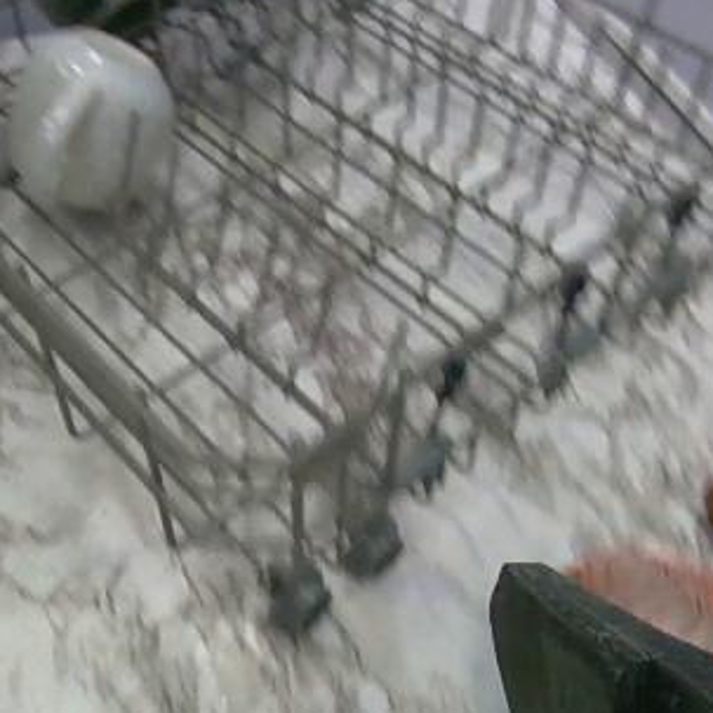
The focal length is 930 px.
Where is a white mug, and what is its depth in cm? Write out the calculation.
Position in the image: (92, 104)
Endpoints: (78, 208), (105, 34)
Size in the image = sqrt((105 - 78)**2 + (208 - 34)**2) = 176 px
Real size ~ 10.5 cm
Distance from the camera = focal length * real size / size in the image = 930 * 10.5 / 176 = 55.5 cm
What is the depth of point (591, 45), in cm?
75.5
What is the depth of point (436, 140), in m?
0.68
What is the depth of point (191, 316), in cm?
58.4
